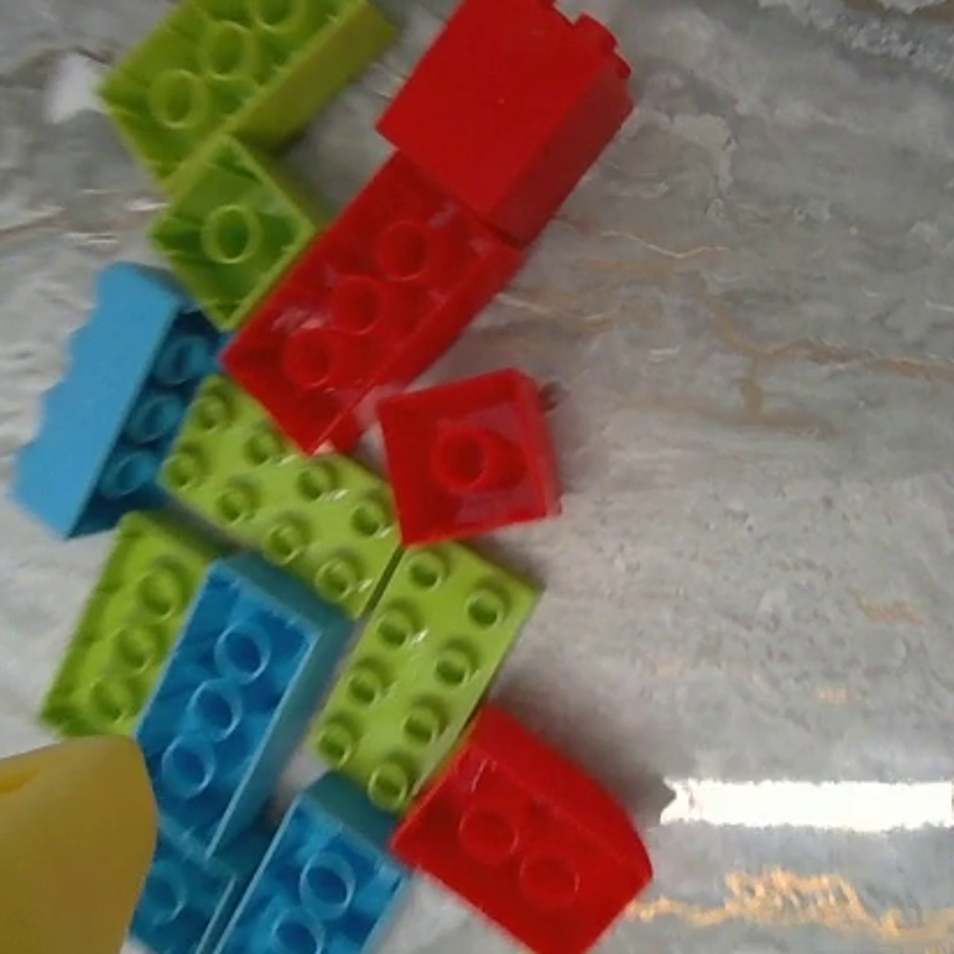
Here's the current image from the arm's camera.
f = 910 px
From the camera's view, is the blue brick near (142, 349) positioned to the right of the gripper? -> Nope
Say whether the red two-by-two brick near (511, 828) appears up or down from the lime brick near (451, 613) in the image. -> Down
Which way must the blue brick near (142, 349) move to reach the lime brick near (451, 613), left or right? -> Right
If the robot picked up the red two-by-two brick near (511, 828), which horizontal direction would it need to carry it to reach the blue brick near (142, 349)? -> Left
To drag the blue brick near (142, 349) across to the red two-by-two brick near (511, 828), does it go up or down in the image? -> Down
